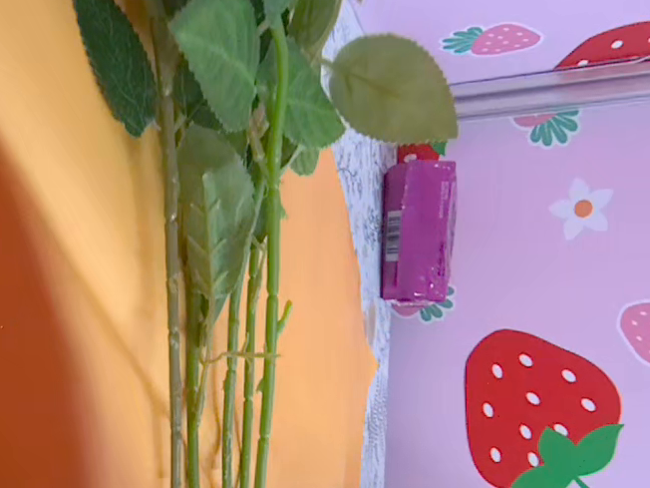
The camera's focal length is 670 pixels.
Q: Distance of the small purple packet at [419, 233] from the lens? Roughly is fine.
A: Roughly 714 millimeters.
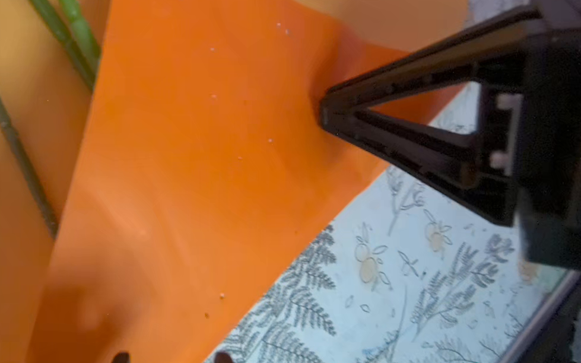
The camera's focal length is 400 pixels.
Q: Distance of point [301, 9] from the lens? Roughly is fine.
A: Roughly 191 millimeters.
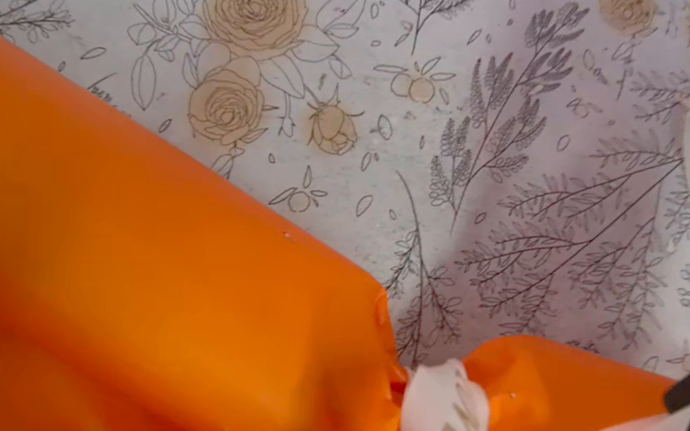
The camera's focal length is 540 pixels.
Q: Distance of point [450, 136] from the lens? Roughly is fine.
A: Roughly 214 millimeters.
